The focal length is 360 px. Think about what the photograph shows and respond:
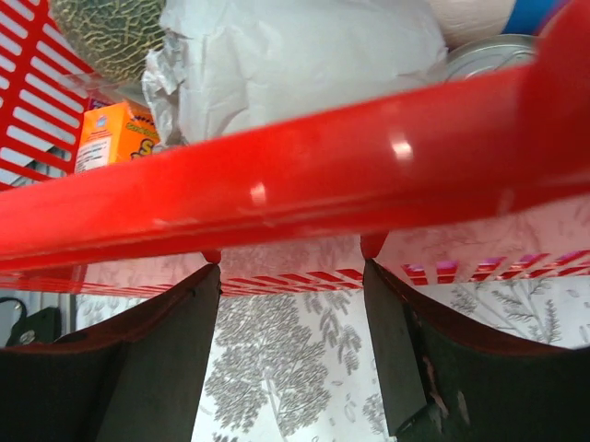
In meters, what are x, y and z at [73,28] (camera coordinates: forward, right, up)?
(0.253, -0.157, 0.140)

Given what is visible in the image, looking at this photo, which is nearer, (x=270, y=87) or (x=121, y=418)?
(x=121, y=418)

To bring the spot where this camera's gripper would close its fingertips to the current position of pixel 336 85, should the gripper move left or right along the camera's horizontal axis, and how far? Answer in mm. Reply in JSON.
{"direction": "right", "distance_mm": 19}

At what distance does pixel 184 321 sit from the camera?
10.1 cm

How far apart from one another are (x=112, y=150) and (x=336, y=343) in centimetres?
23.8

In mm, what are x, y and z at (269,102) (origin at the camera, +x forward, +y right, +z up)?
(161, -11, 55)

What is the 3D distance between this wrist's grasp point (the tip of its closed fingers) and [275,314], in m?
0.156

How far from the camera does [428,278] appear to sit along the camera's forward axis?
22.0 centimetres

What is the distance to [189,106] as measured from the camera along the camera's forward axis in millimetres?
165

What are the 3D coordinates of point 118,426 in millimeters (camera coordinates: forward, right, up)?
(68, -34, -39)

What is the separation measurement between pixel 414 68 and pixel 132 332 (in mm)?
151

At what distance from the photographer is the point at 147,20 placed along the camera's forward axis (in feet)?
0.780

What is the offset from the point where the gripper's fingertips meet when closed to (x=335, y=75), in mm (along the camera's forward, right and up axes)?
(7, 19, 84)

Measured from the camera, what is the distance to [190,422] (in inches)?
4.22

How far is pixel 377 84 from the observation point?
0.516 ft

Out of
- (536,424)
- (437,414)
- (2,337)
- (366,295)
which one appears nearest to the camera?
(536,424)

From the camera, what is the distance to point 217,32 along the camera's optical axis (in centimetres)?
15.5

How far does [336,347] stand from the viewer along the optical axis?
0.875ft

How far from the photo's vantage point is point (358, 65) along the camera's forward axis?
0.512 feet

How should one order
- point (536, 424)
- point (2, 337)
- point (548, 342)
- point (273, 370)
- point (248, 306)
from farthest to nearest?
1. point (2, 337)
2. point (248, 306)
3. point (273, 370)
4. point (548, 342)
5. point (536, 424)

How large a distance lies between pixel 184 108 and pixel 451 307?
0.679 feet

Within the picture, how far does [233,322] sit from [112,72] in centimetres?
22.0

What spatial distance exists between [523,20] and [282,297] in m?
0.250

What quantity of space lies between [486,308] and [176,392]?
212 mm

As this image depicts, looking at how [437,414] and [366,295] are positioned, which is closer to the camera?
[437,414]

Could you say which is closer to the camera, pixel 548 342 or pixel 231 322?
pixel 548 342

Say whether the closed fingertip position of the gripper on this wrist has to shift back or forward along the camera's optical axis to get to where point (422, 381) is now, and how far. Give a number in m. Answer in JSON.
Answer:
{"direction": "back", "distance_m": 0.068}
